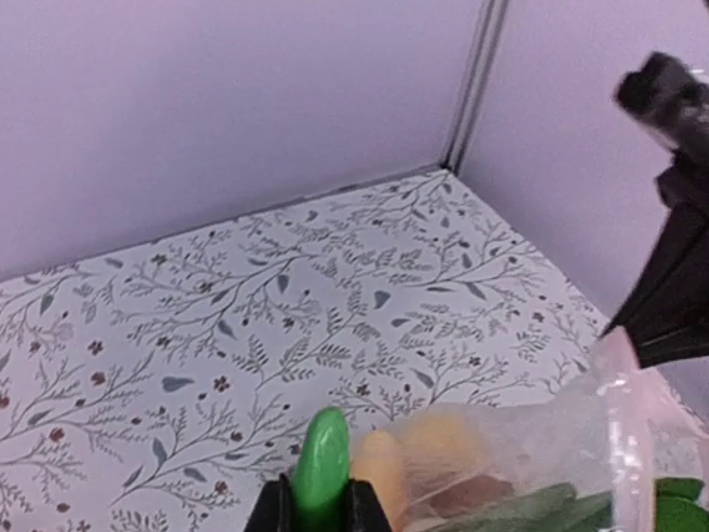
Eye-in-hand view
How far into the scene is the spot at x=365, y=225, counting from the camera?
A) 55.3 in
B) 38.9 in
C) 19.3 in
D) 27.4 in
D
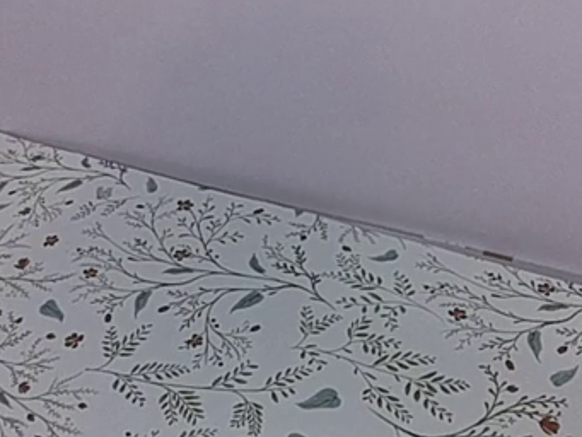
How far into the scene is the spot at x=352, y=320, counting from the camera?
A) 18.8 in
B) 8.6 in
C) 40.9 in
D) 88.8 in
A
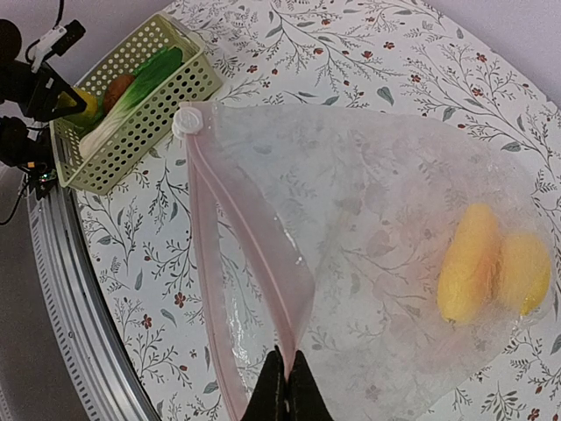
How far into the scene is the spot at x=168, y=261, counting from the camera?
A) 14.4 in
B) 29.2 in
A
